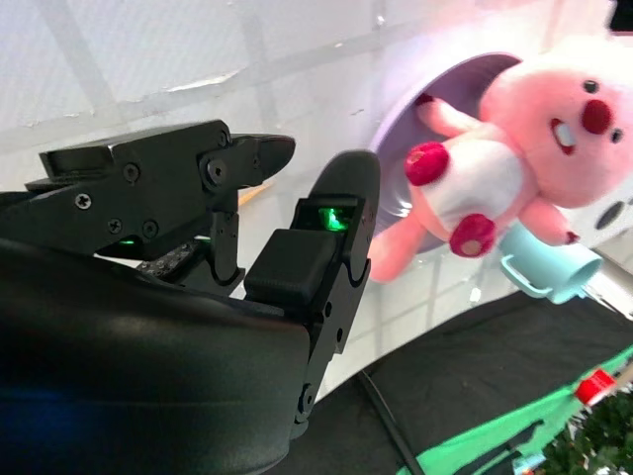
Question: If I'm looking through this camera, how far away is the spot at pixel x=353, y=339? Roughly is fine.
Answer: roughly 508 millimetres

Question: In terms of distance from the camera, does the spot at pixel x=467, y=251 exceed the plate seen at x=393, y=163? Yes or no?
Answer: no

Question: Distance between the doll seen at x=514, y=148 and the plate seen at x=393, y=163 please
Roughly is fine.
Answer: roughly 100 millimetres

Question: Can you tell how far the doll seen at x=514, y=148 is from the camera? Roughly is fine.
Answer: roughly 266 millimetres

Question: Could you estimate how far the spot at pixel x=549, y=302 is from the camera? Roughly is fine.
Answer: roughly 1005 millimetres

